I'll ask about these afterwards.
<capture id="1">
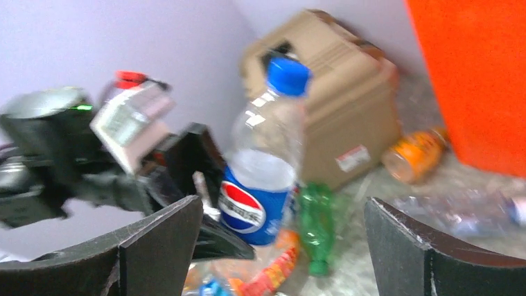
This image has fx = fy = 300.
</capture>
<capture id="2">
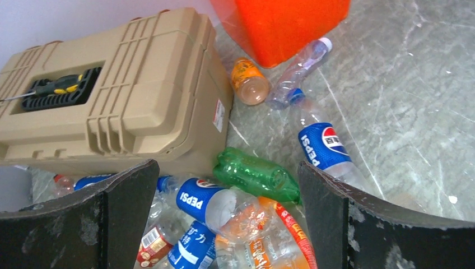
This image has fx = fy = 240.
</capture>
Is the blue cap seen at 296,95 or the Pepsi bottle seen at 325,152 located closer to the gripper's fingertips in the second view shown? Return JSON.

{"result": "Pepsi bottle"}

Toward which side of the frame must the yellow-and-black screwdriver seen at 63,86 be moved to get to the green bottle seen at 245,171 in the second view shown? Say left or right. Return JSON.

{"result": "right"}

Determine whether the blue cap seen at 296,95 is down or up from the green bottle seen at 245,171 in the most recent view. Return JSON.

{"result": "up"}

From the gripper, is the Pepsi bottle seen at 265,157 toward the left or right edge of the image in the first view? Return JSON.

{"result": "left"}

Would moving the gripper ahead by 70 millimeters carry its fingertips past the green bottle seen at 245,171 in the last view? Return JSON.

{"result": false}

